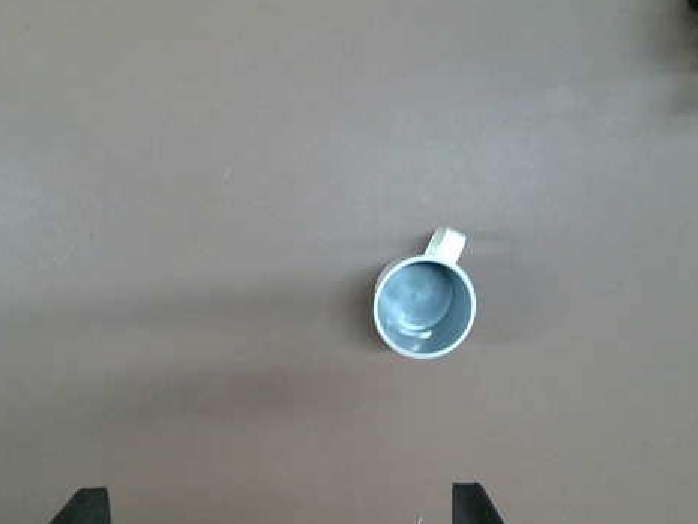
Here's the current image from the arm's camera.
<question>Could you tell me how far apart the surface at column 252, row 53 and the surface at column 548, row 0 really are? Report lengths in cm.</question>
<answer>around 27.7 centimetres</answer>
<question>Let me know the depth of the surface at column 129, row 45. Report lengths in cm.</question>
<answer>around 55.8 centimetres</answer>
<question>Estimate the camera's range to the surface at column 263, row 62. Report lengths in cm.</question>
<answer>around 55.6 centimetres</answer>
<question>distance the surface at column 428, row 391 and the surface at column 365, row 275
Report lengths in cm.</question>
<answer>around 13.1 centimetres</answer>
<question>What's the z-distance of the surface at column 125, row 210 from the camera? Report lengths in cm.</question>
<answer>around 57.1 centimetres</answer>
<question>The surface at column 263, row 62 and the surface at column 125, row 210: distance? Report lengths in cm.</question>
<answer>around 19.9 centimetres</answer>
<question>How far is the surface at column 365, row 275 from me, looking through this camera? Report lengths in cm.</question>
<answer>around 57.0 centimetres</answer>
<question>please estimate depth for the surface at column 428, row 391
Report lengths in cm.</question>
<answer>around 57.8 centimetres</answer>
